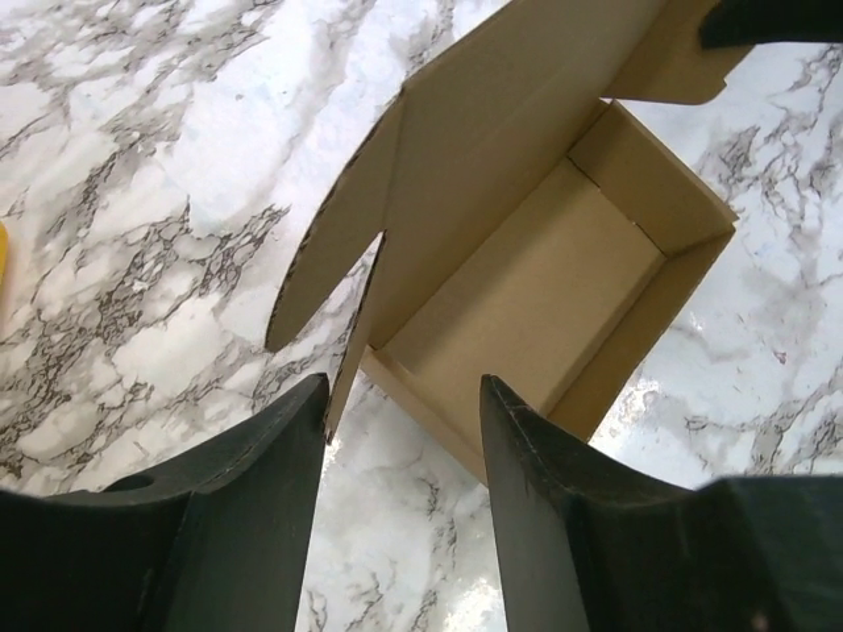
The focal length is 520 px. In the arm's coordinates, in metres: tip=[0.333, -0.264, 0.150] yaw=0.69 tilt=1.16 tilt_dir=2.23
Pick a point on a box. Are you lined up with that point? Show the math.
Box: pixel (548, 237)
Going straight down, the gripper lands at: (396, 427)
Error right in the picture ≈ 0.086 m
Error up in the picture ≈ 0.106 m
Picture right, in the arm's axes = (cos(yaw), sin(yaw)) = (cos(0.69), sin(0.69)) = (0.771, 0.637)
Picture up, in the arm's axes = (-sin(yaw), cos(yaw)) = (-0.637, 0.771)
Move = error right · picture right + error up · picture up = 0.086 · (0.771, 0.637) + 0.106 · (-0.637, 0.771) = (-0.001, 0.137) m
Target = tip + move = (0.333, -0.264) + (-0.001, 0.137) = (0.332, -0.127) m
Distance to move = √((-0.001)² + 0.137²) = 0.137 m
Lined up (within 0.02 m)? 0.137 ≥ 0.02, so no
